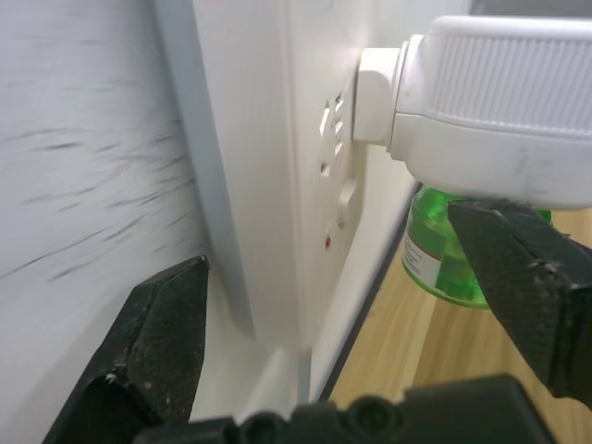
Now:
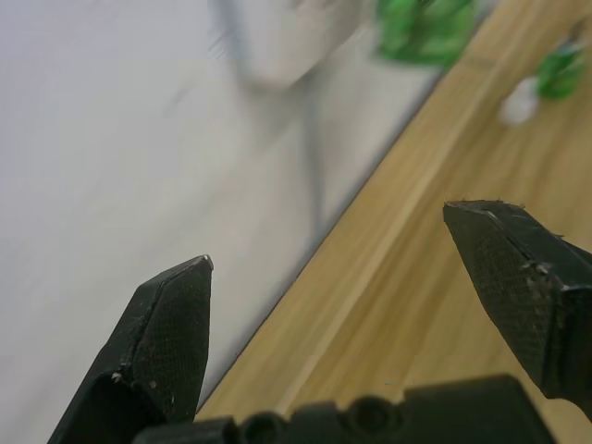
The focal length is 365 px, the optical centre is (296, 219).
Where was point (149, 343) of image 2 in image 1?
on the gripper
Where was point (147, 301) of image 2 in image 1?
on the gripper
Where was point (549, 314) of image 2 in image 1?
on the gripper
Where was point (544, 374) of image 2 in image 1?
on the gripper
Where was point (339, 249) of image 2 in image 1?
out of view
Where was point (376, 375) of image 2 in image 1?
out of view
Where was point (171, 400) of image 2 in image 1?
on the gripper
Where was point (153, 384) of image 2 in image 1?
on the gripper
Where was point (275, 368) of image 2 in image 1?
out of view
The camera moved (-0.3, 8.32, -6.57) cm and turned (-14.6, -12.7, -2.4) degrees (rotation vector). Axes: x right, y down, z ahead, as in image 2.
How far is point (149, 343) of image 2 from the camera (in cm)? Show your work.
Same point in image 1: it moves with the camera, so can't triangulate
Depth: about 6.9 cm
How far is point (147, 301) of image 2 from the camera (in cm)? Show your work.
Same point in image 1: it moves with the camera, so can't triangulate
Depth: about 7.6 cm
